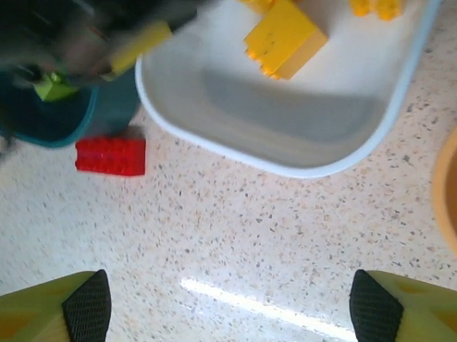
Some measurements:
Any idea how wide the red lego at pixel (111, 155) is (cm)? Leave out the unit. 3.3
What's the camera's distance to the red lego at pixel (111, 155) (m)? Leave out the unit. 0.310
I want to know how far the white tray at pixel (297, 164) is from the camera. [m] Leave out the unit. 0.196
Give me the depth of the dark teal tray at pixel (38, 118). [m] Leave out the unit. 0.353
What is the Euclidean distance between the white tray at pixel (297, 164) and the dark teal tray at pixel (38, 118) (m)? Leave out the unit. 0.275
